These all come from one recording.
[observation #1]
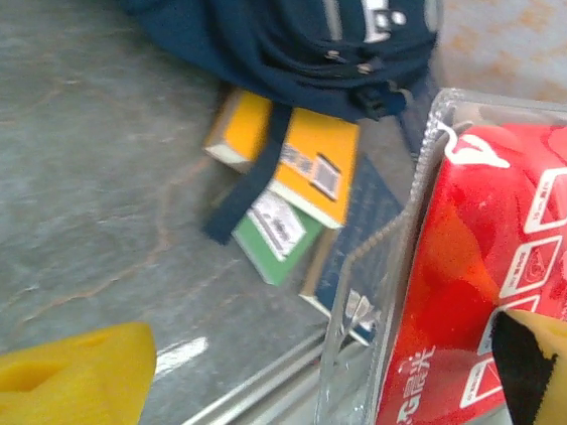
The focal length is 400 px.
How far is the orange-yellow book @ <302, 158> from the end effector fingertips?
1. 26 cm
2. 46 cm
1.
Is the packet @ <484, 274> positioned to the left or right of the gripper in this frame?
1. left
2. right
2.
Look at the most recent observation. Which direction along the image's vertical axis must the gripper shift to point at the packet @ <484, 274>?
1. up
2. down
1.
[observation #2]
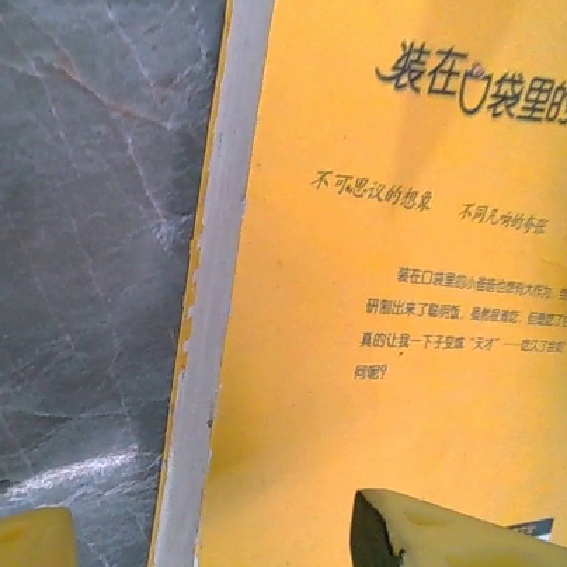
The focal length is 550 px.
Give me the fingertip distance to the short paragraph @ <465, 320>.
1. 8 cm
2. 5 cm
1.
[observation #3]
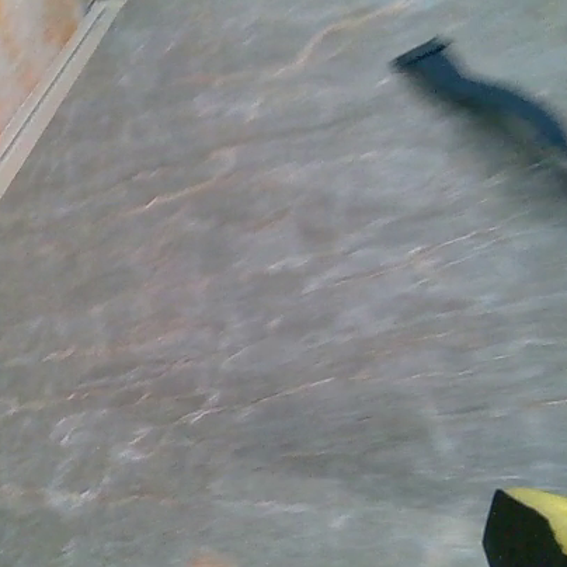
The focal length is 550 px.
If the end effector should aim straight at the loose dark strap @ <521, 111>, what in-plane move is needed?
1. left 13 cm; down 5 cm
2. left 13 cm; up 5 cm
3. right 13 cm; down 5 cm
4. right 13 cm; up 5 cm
4.
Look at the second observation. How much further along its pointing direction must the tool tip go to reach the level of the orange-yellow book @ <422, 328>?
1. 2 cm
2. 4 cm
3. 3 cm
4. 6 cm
2.
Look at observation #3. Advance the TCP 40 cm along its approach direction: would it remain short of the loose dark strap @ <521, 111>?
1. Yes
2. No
2.
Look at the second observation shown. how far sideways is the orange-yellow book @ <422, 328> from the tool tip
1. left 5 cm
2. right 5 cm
2.
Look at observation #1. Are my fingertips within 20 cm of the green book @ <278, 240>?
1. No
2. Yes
1.
